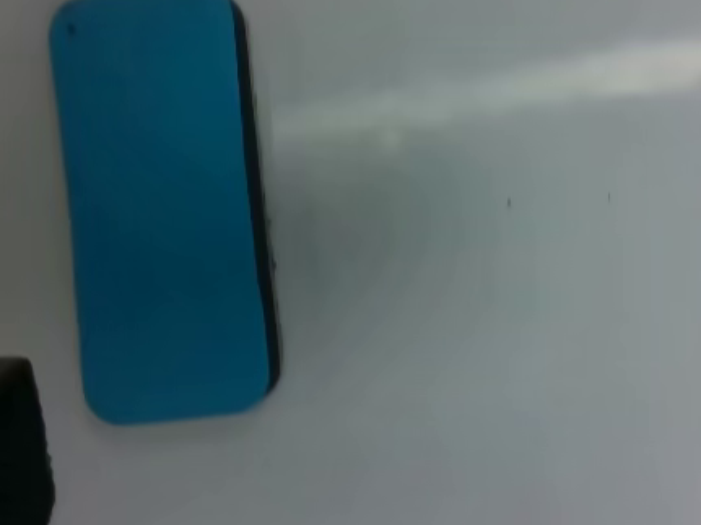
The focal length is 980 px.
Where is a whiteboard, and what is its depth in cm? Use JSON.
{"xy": [418, 488], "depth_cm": 25.1}
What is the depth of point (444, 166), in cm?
25.5
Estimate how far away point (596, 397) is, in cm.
24.7
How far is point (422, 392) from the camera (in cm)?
25.2
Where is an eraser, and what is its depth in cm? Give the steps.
Location: (168, 202)
Edges: (68, 211), (262, 192)
Size in pixels = √((262 − 68)² + (211 − 192)²) = 195 px
Real size ≈ 5.2 cm
Distance from the camera = focal length × real size ÷ size in pixels = 980 × 5.2 ÷ 195 = 26.1 cm
